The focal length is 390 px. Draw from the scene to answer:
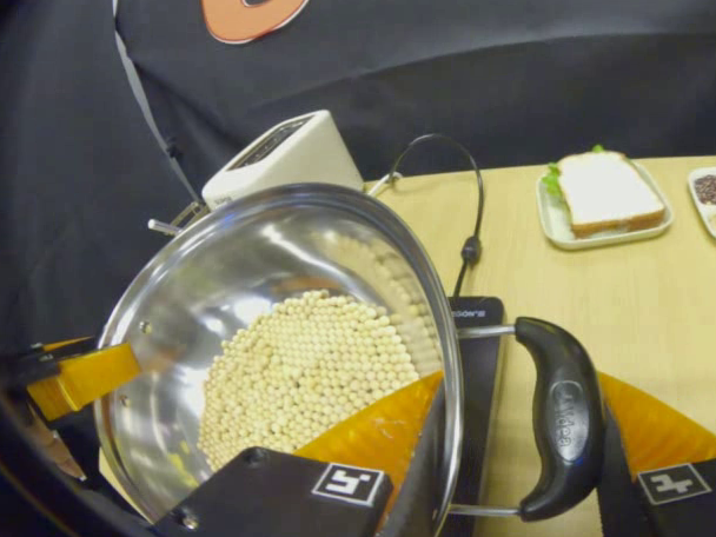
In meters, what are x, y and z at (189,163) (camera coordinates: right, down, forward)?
(-0.401, -0.238, 0.767)

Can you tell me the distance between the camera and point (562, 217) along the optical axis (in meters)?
0.372

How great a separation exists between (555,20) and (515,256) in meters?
0.419

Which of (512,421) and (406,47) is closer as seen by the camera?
(512,421)

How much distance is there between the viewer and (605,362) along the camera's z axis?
0.246m

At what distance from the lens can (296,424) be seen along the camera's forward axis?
20.3 centimetres

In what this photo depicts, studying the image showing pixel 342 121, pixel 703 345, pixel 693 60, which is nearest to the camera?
pixel 703 345

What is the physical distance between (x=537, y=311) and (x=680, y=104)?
1.562ft

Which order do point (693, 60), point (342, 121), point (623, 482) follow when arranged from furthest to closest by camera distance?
point (342, 121) → point (693, 60) → point (623, 482)

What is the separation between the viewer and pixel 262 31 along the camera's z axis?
0.573 meters

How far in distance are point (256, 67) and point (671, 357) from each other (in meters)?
0.796

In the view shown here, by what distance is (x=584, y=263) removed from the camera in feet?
1.072

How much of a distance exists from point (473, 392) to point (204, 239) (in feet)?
0.747

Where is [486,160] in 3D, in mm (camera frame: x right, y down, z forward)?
(221, -218, 620)

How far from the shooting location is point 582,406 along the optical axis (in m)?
0.088

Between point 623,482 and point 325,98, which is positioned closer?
point 623,482

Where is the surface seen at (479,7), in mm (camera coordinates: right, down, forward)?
(143, -453, 436)

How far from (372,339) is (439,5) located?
570mm

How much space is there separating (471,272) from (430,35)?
1.451ft

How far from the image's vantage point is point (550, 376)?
101mm

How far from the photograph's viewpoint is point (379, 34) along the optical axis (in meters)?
0.533

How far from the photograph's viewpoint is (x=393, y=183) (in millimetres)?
593

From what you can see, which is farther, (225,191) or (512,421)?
(225,191)
